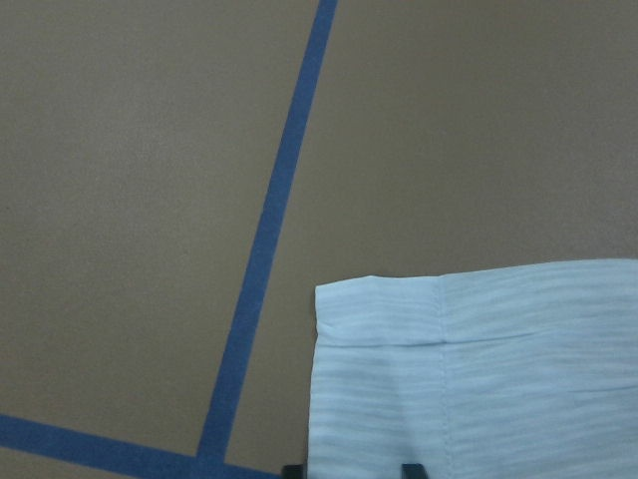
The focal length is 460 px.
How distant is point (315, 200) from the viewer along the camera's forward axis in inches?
7.94

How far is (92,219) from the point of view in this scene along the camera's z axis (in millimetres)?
201

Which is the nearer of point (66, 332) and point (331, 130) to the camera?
point (66, 332)

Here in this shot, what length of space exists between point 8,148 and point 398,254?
0.617 ft

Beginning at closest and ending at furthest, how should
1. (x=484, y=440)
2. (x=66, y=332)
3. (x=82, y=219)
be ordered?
(x=484, y=440)
(x=66, y=332)
(x=82, y=219)

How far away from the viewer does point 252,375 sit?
0.559 ft

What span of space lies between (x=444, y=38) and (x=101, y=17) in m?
0.187

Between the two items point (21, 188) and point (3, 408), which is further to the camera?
point (21, 188)

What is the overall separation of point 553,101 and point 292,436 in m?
0.191

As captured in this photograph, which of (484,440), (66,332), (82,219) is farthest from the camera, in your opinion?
(82,219)

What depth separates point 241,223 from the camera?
0.198 m

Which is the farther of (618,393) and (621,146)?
(621,146)

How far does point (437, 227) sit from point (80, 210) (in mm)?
154

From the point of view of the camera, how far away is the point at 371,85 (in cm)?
22.9

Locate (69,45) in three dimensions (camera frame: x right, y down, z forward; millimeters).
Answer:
(-133, -105, 246)

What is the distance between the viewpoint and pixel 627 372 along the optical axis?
0.540 feet

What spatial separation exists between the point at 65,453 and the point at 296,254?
0.357 ft

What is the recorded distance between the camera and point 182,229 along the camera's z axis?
197 mm

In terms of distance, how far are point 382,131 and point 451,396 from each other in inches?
4.72

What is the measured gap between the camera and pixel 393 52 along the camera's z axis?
0.780 feet

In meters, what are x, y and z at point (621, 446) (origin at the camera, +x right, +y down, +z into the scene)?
(0.101, 0.068, 0.154)

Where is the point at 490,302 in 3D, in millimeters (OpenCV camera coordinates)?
(66, 23, 178)

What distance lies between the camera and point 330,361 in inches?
6.71
